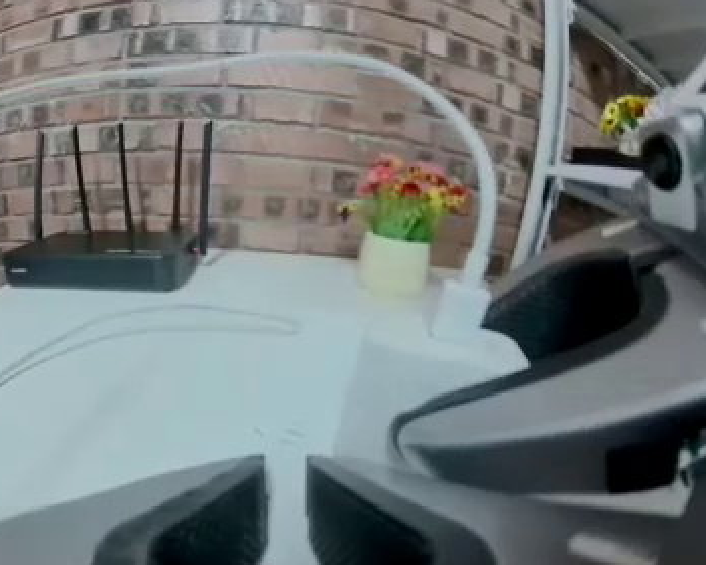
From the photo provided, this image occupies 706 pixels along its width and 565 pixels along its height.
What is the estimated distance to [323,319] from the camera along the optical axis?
32.3 centimetres

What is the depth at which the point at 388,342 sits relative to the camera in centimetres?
9.3

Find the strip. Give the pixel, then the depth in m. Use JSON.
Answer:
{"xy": [392, 382], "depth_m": 0.093}

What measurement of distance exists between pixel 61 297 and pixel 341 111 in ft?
1.748

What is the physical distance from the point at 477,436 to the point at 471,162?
25.74 inches

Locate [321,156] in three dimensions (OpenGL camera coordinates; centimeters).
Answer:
(-5.0, 23.2, -54.3)

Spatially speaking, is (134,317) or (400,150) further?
(400,150)

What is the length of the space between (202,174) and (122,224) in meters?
0.247

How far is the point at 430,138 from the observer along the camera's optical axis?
58.5 cm

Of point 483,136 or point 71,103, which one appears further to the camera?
point 483,136

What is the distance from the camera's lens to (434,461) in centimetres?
7.9

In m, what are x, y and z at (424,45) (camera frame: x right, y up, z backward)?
(0.159, 0.451, -0.526)

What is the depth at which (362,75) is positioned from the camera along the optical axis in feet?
1.696

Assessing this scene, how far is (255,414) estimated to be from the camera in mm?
166

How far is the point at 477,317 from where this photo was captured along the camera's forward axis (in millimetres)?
95

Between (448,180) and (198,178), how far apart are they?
0.415 meters

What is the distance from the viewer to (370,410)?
0.096m

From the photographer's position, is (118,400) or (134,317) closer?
(118,400)
